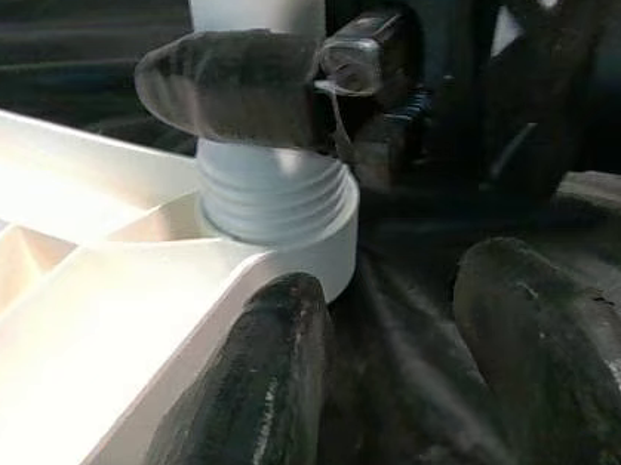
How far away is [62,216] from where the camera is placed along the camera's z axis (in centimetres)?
20.0

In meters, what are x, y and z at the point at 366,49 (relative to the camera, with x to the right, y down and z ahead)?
(0.010, -0.032, 0.104)

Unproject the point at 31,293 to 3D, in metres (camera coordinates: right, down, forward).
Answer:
(-0.072, 0.016, 0.159)

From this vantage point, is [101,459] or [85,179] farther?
[85,179]

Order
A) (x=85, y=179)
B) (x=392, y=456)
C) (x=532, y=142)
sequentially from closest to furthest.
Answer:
(x=532, y=142) → (x=392, y=456) → (x=85, y=179)

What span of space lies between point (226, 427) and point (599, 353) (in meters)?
0.040

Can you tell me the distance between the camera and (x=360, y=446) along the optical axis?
0.155 m

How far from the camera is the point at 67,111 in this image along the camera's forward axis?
0.275m

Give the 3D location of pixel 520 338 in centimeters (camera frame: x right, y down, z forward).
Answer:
(2.7, 1.4, 7.6)

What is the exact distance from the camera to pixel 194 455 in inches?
2.36

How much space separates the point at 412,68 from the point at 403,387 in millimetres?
90

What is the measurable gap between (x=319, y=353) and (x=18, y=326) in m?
0.103

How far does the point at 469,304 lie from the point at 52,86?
0.252m

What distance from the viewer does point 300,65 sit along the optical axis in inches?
4.51

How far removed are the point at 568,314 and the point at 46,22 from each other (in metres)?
0.341

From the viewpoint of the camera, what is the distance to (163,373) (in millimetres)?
139

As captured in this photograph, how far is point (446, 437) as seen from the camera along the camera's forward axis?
0.154 meters

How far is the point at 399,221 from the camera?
0.694 feet

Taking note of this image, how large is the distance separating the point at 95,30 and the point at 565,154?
28.7 cm

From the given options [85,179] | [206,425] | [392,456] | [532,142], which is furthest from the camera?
[85,179]

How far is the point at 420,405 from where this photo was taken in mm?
162

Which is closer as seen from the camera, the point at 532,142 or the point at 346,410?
the point at 532,142

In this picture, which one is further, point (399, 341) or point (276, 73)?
point (399, 341)
